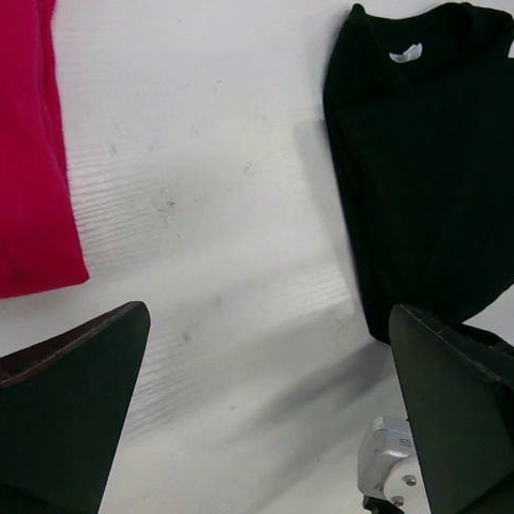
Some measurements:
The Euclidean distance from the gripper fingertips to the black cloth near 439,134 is 10.7 inches.
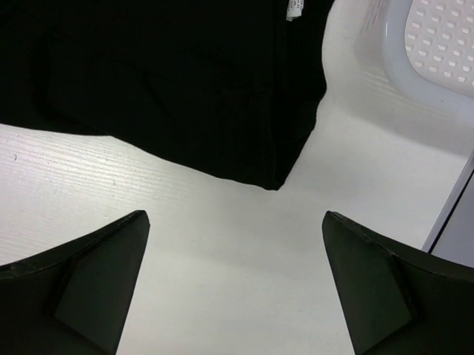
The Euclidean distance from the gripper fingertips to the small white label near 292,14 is 6.7 inches.
